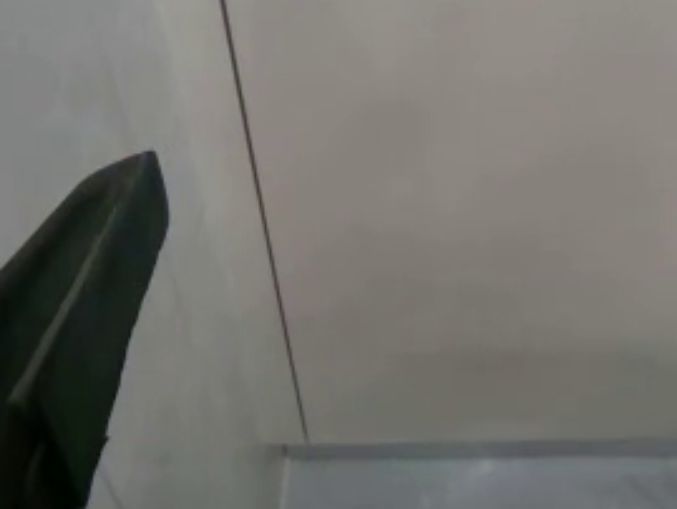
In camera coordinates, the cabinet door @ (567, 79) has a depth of 450 millimeters.
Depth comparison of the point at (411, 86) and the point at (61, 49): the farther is the point at (411, 86).
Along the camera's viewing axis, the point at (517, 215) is 526 millimeters out.
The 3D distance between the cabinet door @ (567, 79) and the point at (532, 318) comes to 210 millimeters.
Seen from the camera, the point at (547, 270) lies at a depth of 563 millimeters.
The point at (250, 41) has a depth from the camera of 439 millimeters.
